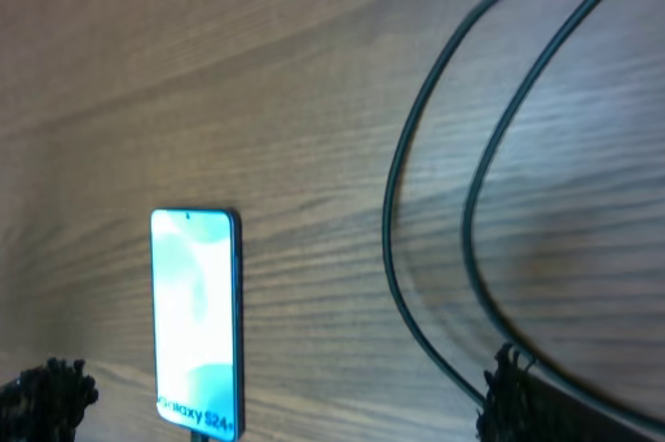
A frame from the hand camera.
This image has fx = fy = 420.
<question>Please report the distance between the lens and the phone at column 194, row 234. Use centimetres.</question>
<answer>The range from the camera to the phone is 28.1 cm.</answer>
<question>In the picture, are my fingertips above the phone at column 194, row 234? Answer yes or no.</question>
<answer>No.</answer>
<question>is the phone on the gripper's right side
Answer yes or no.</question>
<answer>no</answer>
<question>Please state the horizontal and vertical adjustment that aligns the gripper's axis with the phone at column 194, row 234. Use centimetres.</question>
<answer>The alignment correction needed for the phone at column 194, row 234 in gripper coordinates is 6.3 cm left and 4.8 cm down.</answer>
